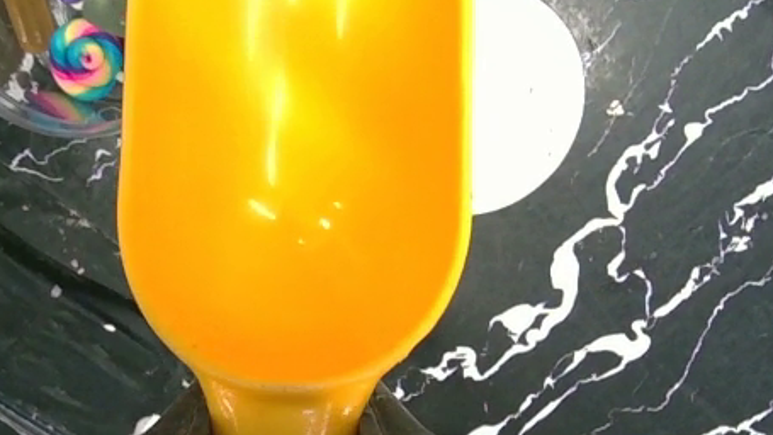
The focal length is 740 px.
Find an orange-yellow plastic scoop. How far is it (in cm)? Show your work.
Location: (298, 148)
Opposite edges: (129, 282), (453, 284)
Size in pixels = √((453 − 129)² + (284 − 282)²) = 324 px
True size ≈ 5.0 cm
Depth = focal length × true size ÷ size in pixels = 740 × 5.0 ÷ 324 = 11.4 cm
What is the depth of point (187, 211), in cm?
11.1
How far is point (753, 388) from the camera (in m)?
0.32
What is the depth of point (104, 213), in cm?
29.0
